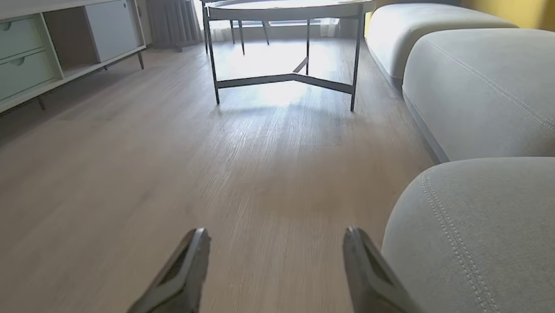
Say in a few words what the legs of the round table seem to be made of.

Dark metal

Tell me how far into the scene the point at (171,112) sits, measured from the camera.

Roughly 1.62 m

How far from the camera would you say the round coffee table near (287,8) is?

Roughly 1.37 m

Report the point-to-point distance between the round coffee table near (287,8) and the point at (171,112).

Roughly 0.70 m

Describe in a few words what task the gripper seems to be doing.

Moving through a living room

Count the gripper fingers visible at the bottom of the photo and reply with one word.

Two

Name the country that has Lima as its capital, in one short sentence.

Lima is the capital of Peru.

